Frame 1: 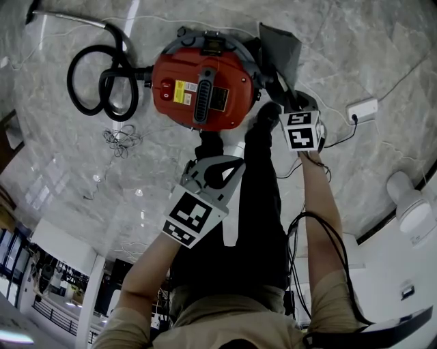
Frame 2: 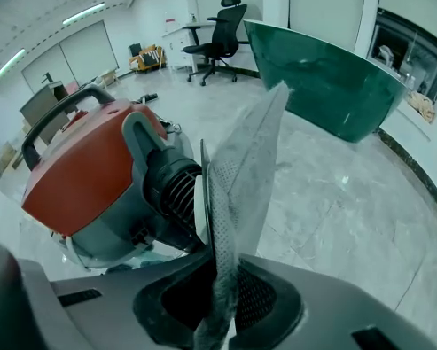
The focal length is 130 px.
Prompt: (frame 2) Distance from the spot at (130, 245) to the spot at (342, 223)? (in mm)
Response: 680mm or so.

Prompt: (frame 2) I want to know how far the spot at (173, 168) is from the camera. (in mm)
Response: Close to 111mm.

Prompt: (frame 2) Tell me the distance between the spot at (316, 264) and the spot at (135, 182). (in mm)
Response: Approximately 555mm.

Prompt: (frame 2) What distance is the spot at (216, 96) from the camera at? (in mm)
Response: Close to 1208mm.

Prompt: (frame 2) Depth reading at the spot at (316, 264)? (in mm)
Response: It's roughly 336mm from the lens.

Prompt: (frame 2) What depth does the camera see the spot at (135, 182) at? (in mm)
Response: Close to 118mm.

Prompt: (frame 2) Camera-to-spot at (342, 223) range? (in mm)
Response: Its depth is about 409mm.

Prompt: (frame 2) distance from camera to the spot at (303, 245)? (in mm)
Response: 386mm, roughly.

